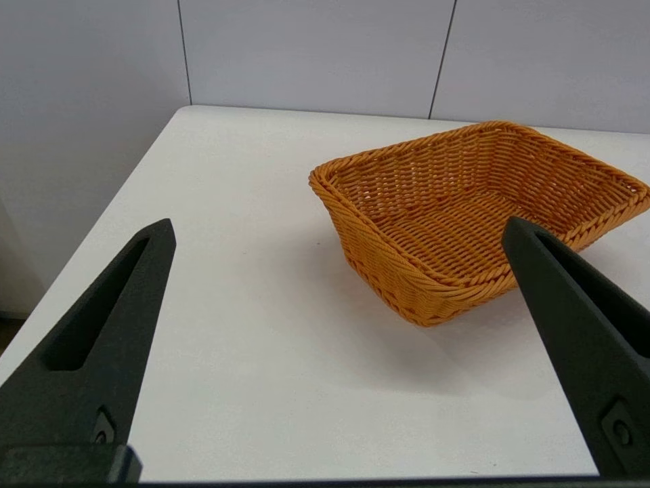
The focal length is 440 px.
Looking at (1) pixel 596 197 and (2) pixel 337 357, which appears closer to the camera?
(2) pixel 337 357

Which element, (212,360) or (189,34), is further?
(189,34)

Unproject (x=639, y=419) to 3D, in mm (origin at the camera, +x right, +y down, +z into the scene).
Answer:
(53, 30, 74)

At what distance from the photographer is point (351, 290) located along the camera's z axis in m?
0.41

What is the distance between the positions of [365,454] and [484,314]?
0.18 meters

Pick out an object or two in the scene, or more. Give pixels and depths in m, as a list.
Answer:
- basket [479,213]: 0.515 m

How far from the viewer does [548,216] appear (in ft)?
1.66

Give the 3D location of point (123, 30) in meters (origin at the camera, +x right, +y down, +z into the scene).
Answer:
(-0.296, -0.313, 0.632)

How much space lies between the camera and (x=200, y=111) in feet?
2.21

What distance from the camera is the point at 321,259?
1.427 ft

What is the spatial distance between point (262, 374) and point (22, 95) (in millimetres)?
674

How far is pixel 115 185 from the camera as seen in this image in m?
0.81

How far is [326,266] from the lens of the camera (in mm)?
428

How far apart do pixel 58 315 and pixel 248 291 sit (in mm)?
157

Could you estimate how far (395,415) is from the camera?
0.31 m

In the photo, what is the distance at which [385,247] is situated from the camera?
1.085 feet

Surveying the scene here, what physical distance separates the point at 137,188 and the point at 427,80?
45.9 centimetres

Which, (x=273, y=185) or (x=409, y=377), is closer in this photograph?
(x=409, y=377)
